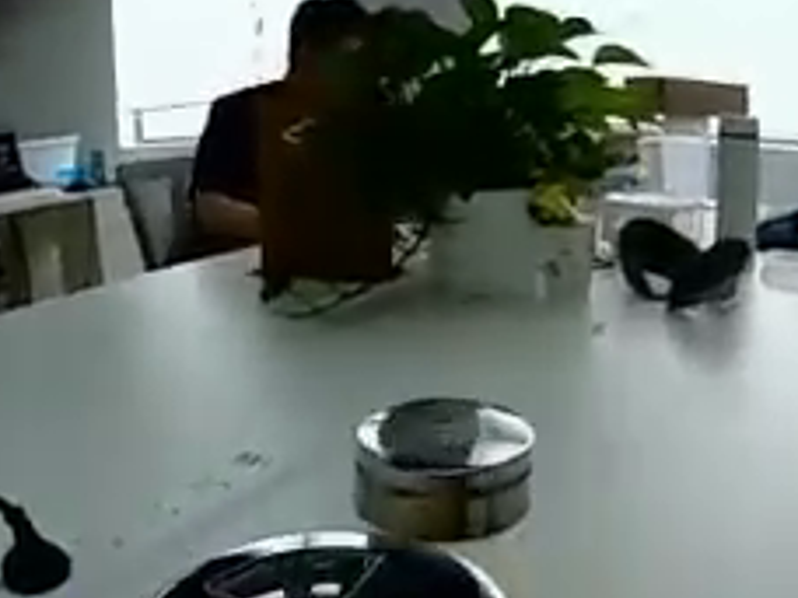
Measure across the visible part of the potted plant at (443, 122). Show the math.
True size ≈ 33.9 cm
Endpoints: (338, 79), (597, 186)
Size in the image = sqrt((597 - 338)^2 + (186 - 79)^2) = 280 px
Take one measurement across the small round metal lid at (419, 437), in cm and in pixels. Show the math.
True size ≈ 5.2 cm
Endpoints: (358, 430), (528, 451)
Size in the image = sqrt((528 - 358)^2 + (451 - 430)^2) = 171 px
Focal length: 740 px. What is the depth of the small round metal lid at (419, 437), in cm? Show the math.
Depth = focal length * true size / size in the image = 740 * 5.2 / 171 = 22.5 cm
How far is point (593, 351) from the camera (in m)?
0.660
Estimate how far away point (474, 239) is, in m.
0.832
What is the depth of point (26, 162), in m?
3.158
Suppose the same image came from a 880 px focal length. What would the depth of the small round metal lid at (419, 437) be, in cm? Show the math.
Depth = focal length * true size / size in the image = 880 * 5.2 / 171 = 26.8 cm
